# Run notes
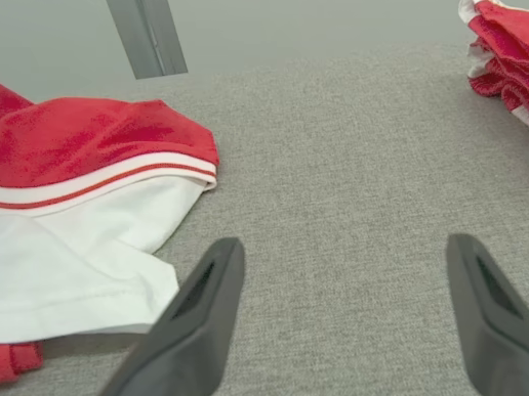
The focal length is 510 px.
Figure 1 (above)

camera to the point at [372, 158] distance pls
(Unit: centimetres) 27.1
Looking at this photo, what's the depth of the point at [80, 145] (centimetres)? 26.9
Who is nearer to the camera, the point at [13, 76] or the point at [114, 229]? point at [114, 229]
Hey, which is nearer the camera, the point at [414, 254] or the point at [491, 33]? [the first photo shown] point at [414, 254]
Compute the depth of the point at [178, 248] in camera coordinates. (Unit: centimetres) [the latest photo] 23.8
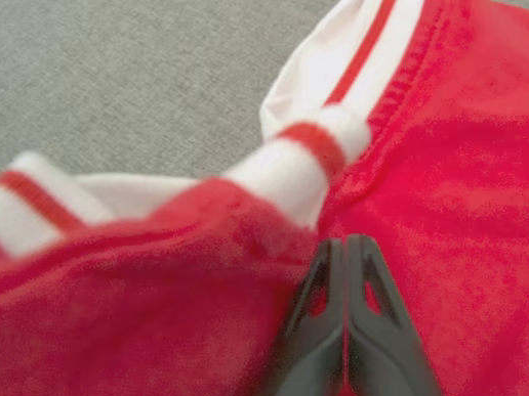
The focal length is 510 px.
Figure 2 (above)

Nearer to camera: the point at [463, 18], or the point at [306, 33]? point at [463, 18]
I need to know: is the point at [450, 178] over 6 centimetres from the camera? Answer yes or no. yes
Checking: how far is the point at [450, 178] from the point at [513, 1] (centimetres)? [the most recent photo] 9.6
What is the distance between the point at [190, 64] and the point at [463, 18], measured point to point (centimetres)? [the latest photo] 11.8
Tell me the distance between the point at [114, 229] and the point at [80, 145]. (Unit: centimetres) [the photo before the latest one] 5.5
